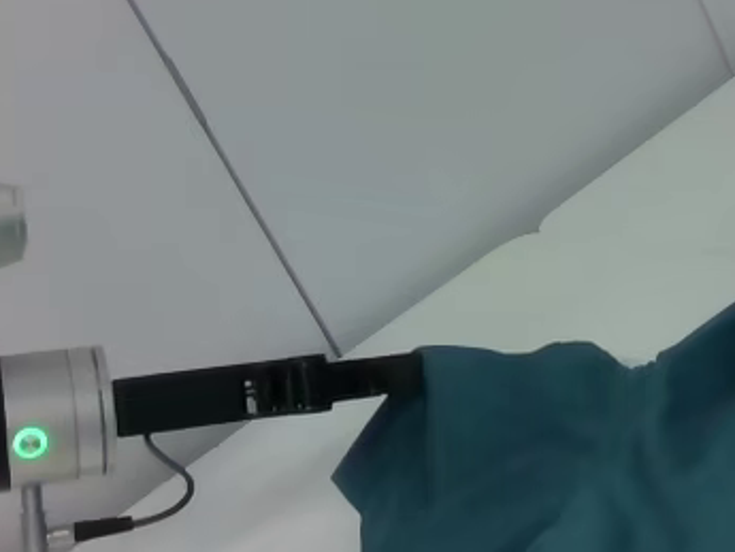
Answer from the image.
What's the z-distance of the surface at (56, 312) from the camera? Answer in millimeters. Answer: Around 816 millimeters
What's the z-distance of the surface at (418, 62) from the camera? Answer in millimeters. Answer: Around 881 millimeters
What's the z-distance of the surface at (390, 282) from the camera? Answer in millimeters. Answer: Around 900 millimeters
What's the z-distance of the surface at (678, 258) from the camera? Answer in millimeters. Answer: Around 729 millimeters
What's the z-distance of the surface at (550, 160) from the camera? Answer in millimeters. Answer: Around 932 millimeters
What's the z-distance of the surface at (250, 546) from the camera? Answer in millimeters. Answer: Around 697 millimeters
